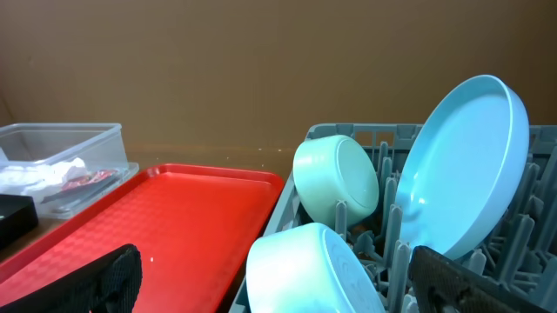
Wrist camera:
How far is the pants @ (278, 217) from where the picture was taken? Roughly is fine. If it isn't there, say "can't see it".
can't see it
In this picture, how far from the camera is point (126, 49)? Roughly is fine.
66 centimeters.
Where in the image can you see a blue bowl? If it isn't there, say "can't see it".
(305, 266)
